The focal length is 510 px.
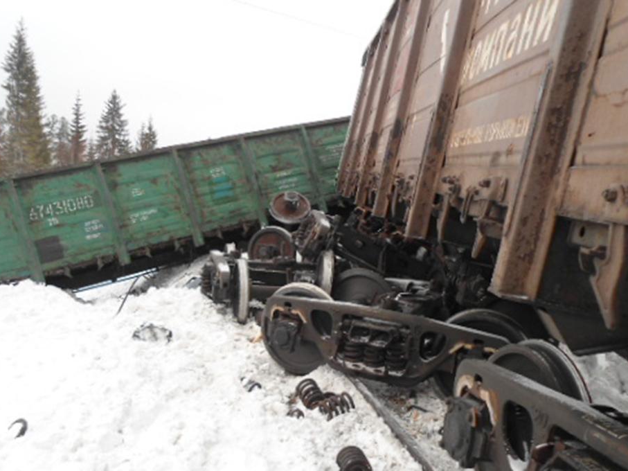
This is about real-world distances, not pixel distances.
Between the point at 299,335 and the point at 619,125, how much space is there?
11.4 feet

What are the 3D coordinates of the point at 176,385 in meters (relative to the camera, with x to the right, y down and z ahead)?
(-1.23, 1.34, 4.54)

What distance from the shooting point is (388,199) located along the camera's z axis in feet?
15.2

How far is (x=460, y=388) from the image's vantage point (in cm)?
281

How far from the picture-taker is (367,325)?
13.2 ft

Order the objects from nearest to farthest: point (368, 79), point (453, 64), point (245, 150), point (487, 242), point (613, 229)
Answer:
point (613, 229)
point (487, 242)
point (453, 64)
point (368, 79)
point (245, 150)

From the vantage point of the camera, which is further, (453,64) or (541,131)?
(453,64)

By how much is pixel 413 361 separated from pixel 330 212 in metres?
8.88

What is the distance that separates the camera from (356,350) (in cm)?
407

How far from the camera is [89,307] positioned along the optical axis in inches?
316

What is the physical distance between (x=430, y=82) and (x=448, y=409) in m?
2.39

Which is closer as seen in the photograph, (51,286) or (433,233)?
(433,233)

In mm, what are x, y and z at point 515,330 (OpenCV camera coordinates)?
(1473, 696, 3684)

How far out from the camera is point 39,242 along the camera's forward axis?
10395 millimetres

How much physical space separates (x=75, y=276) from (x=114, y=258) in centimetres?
104

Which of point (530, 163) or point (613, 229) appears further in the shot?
point (530, 163)

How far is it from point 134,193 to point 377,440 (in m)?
8.84

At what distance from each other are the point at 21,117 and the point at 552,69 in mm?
46927

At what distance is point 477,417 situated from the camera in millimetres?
2472

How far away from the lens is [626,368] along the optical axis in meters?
4.69

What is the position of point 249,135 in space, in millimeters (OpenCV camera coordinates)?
(-1495, -2326, 11760)

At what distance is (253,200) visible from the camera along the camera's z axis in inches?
462

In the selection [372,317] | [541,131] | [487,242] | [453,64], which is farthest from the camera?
[372,317]
